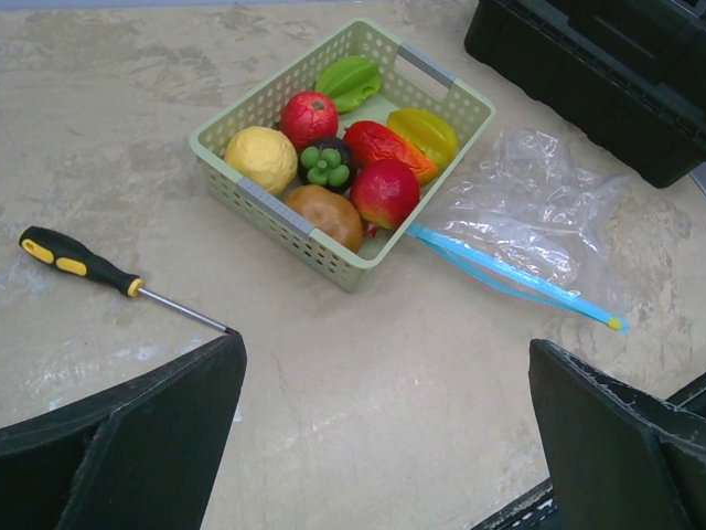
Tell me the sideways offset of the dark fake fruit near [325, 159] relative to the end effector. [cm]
7.7 centimetres left
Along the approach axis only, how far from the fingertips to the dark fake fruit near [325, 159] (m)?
0.322 metres
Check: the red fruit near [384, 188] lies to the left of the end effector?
Yes
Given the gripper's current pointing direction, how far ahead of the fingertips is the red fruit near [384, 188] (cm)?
30.4 centimetres
